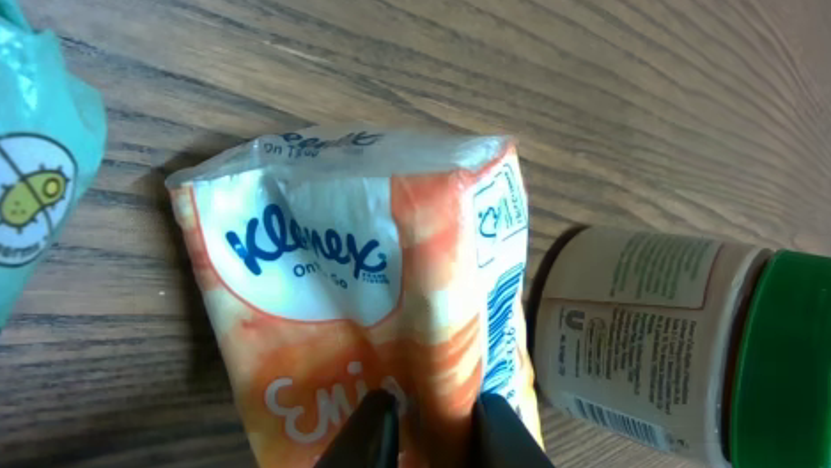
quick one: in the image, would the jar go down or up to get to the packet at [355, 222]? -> up
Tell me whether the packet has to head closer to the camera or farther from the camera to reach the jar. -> farther
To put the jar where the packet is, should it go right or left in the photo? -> left
